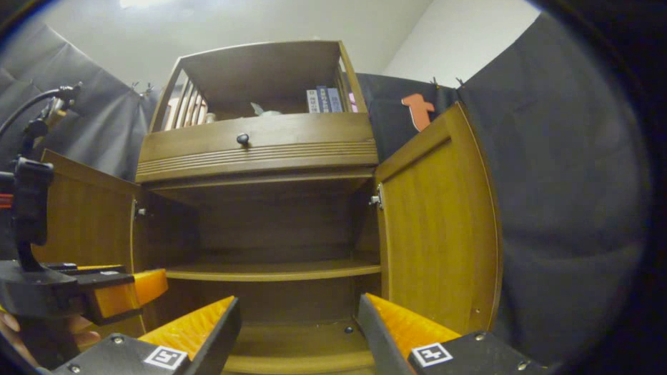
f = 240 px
camera depth of pixel (326,81) (cm): 85.4
depth to pixel (354,241) (cm): 70.7
pixel (397,81) range from camera (cm): 110.4
